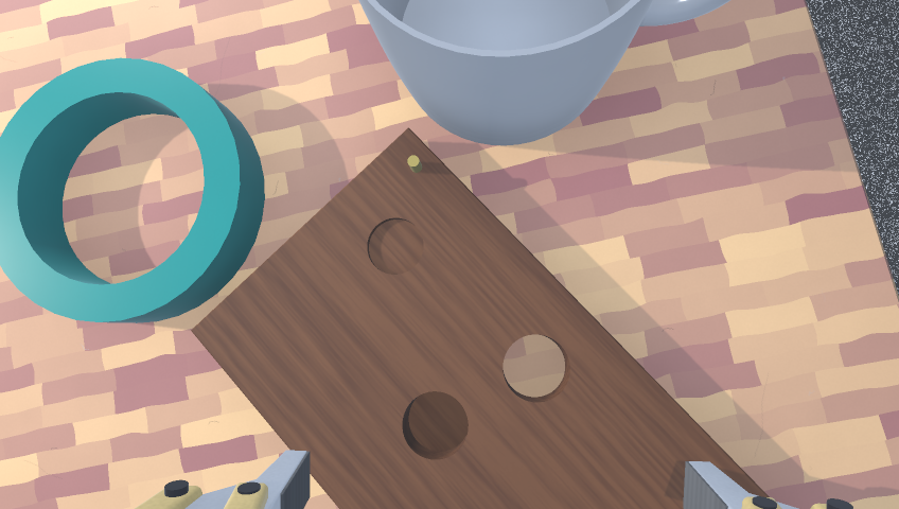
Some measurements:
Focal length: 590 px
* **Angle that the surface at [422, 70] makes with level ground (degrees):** 89
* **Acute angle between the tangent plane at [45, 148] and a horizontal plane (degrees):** 90
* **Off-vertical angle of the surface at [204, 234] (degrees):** 90
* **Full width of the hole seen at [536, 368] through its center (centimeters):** 2.4
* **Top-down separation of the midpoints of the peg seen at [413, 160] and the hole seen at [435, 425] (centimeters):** 9.6
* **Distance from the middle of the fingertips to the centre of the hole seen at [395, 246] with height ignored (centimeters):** 7.8
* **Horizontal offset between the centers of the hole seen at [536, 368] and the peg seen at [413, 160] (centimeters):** 8.7
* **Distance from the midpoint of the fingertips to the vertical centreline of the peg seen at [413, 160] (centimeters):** 10.3
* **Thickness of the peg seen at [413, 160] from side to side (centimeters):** 0.4
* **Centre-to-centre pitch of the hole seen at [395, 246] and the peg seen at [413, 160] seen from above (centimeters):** 3.1
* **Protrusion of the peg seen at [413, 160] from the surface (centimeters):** 0.8
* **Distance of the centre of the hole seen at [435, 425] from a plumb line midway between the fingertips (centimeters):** 2.3
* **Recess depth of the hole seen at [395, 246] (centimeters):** 0.3
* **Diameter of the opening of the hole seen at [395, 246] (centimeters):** 2.2
